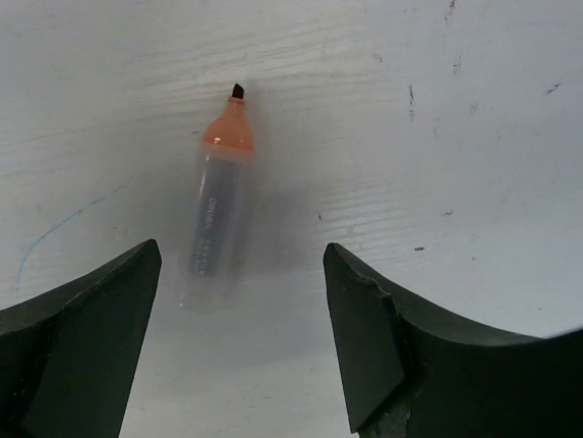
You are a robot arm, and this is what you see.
How far is the orange marker @ (227, 143) beyond where the jaws currently end, along the gripper axis in cm? Just the number.
4.6

